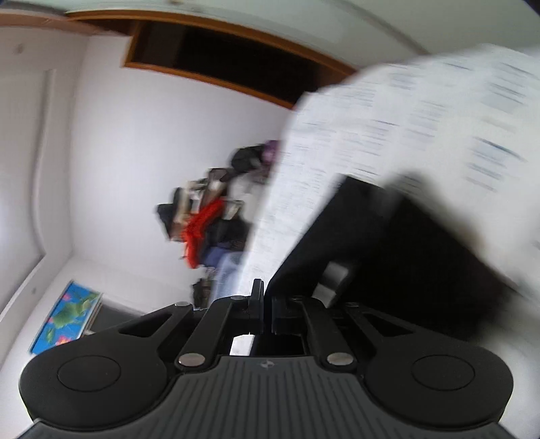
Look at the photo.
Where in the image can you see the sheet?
<422, 111>

